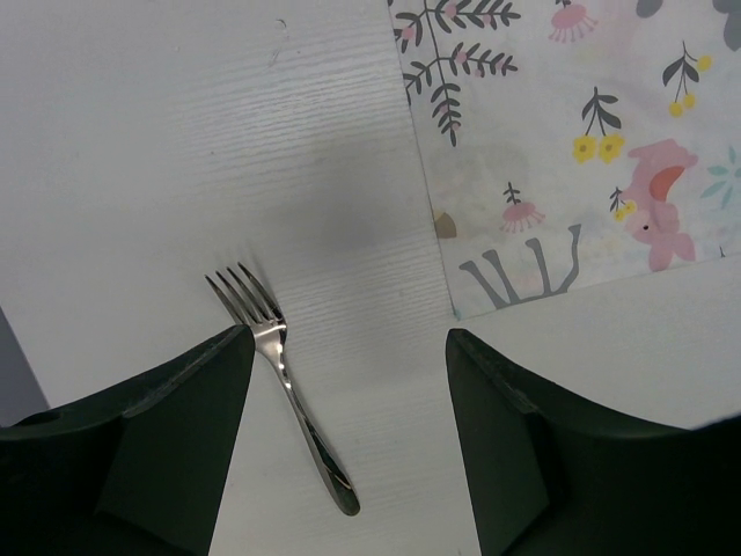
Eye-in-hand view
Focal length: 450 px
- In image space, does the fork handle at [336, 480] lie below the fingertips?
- Yes.
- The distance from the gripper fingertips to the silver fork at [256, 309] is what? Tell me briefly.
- About 0.126 metres from the silver fork at [256, 309].
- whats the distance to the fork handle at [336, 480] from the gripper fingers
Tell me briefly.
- Around 0.187 metres, I'd say.
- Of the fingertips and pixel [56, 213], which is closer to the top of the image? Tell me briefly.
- Pixel [56, 213] is nearer the top of the image than the fingertips.
